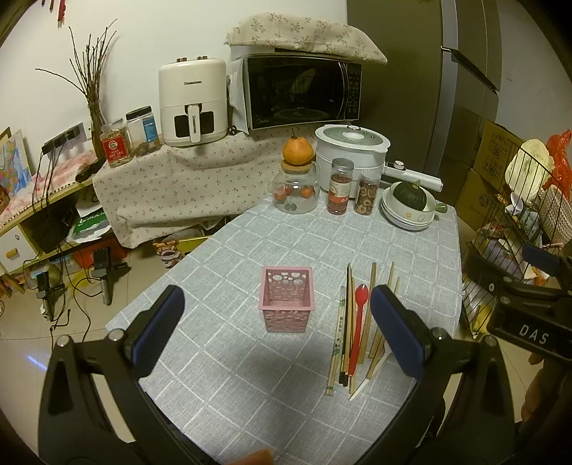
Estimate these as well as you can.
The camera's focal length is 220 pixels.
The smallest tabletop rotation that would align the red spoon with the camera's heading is 13°.
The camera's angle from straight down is 48°.
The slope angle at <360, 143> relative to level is 2°.
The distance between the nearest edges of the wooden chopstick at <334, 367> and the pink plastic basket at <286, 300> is 5.2 cm.
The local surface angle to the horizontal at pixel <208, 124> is 90°.
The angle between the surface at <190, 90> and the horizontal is 85°.
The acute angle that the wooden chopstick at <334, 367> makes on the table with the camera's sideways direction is 77°.
